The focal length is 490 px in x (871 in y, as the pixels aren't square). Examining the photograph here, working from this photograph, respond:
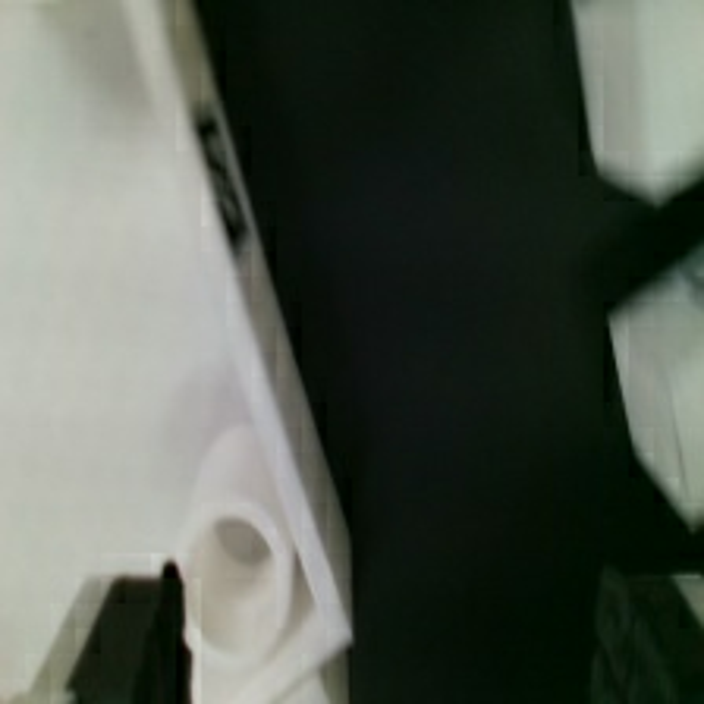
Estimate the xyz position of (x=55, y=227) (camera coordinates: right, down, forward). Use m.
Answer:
(-0.088, -0.019, 0.145)

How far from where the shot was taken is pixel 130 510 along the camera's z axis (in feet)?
0.54

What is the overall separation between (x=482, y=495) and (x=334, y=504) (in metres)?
0.05

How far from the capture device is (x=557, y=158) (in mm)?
147

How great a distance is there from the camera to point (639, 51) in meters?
0.14

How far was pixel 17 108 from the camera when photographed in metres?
0.14

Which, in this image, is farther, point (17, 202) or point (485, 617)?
point (485, 617)

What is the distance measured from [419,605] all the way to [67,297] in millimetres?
127

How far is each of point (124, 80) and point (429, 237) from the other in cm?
9.0

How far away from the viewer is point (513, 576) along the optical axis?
176mm

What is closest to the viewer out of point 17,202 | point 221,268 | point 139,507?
point 221,268

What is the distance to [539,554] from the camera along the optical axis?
17.4 centimetres

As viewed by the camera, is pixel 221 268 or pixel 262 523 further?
pixel 262 523

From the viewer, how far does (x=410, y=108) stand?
143mm

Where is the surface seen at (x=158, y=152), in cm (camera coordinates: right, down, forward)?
(-5.7, -3.1, 14.3)

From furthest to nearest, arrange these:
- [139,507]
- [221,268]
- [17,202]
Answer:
[139,507] > [17,202] > [221,268]

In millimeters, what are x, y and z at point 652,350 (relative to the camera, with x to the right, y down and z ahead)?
(91, 1, 154)

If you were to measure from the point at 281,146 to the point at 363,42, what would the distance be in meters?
0.03

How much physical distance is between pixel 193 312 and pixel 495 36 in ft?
0.33

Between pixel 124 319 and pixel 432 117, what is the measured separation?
9.8 cm

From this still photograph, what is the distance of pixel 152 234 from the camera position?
14.7 centimetres

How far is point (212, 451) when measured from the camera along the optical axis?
0.16 m

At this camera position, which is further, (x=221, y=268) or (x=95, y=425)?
(x=95, y=425)
